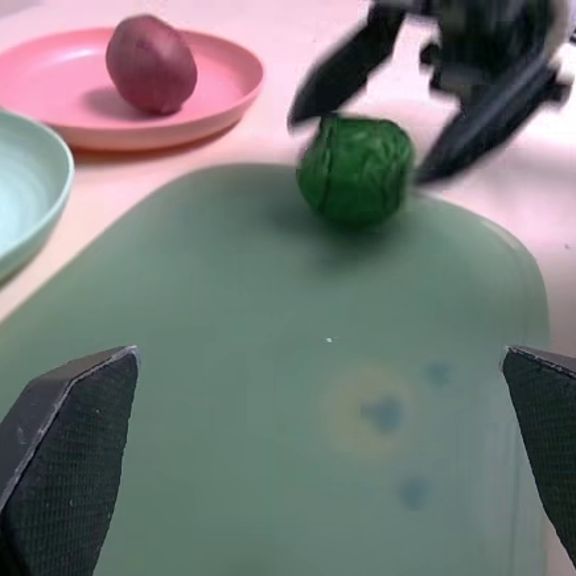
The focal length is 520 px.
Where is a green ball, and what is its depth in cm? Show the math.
Pixel: (354, 171)
Edge pixels: (338, 223), (370, 119)
Span in pixels = sqrt((370 - 338)^2 + (223 - 119)^2) = 109 px
True span ≈ 5.0 cm
Distance = focal length * true span / span in pixels = 520 * 5.0 / 109 = 23.9 cm
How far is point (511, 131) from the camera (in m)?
0.213
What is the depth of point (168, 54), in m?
0.330
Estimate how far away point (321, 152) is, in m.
0.243
